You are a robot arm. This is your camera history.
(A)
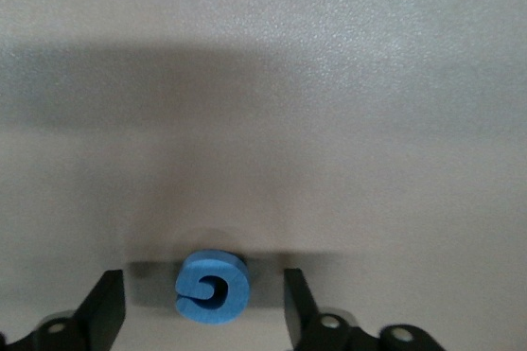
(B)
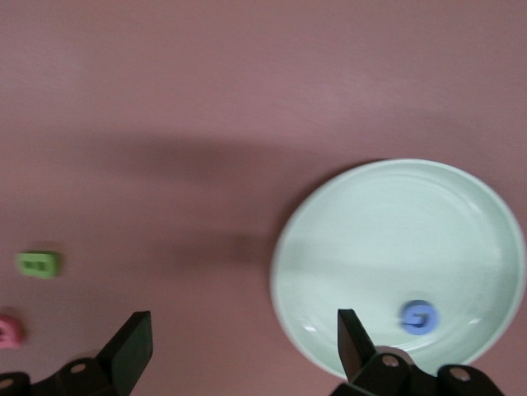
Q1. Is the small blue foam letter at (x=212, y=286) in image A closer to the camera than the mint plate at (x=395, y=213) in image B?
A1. Yes

